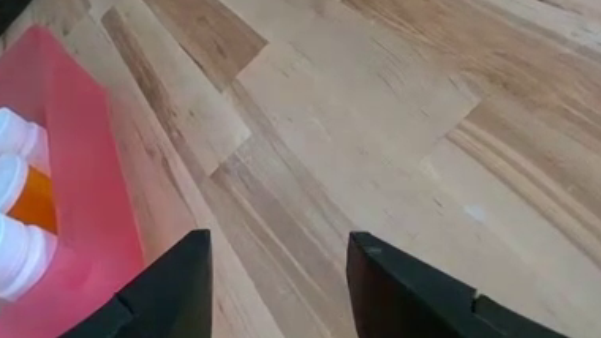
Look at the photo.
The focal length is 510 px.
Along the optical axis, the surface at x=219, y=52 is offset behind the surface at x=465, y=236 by 14.4 cm.
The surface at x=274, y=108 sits 28.9 cm from the camera.
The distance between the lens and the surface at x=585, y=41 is 21.5 cm.
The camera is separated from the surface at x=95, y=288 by 23.4 cm.
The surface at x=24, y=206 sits 26.8 cm from the camera.
